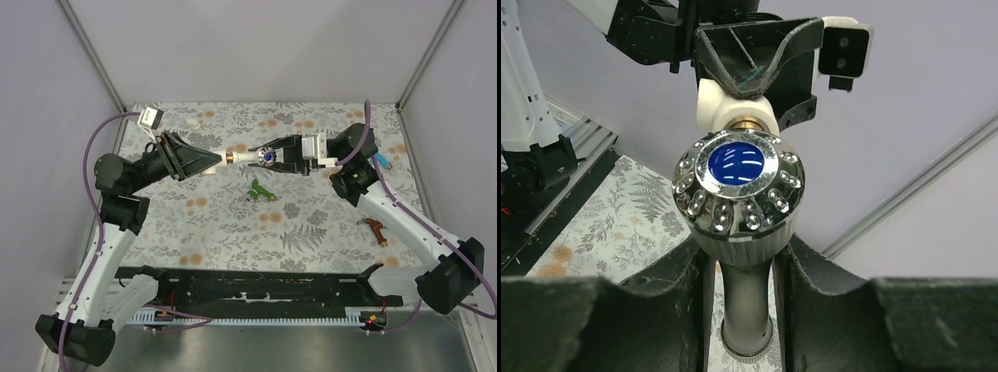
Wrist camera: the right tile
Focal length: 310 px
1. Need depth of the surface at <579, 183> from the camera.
It's 622 millimeters away.
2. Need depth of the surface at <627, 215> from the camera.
It's 634 millimeters away.
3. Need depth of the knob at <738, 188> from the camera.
It's 86 millimeters away.
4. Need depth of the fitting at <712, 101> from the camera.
It's 179 millimeters away.
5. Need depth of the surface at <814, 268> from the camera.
It's 84 millimeters away.
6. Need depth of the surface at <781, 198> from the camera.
It's 86 millimeters away.
